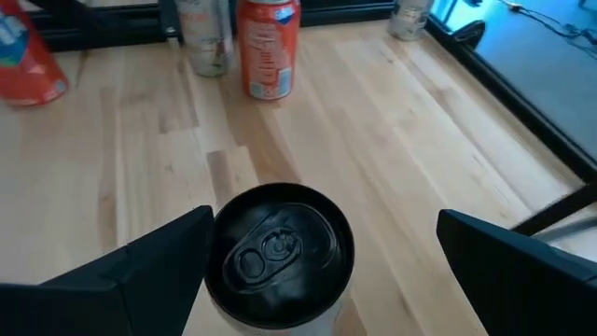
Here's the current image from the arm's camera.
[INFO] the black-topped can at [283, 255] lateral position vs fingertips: 1.8 centimeters left.
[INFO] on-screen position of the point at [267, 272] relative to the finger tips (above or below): Below.
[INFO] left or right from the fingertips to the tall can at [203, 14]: Left.
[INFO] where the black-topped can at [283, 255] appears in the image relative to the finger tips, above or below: Below.
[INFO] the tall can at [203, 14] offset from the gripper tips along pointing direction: 27.7 centimeters.
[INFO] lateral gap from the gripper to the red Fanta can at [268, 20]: 4.6 centimeters left.
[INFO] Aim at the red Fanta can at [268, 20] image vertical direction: Up.
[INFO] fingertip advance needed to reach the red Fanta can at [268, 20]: 22.8 centimeters.
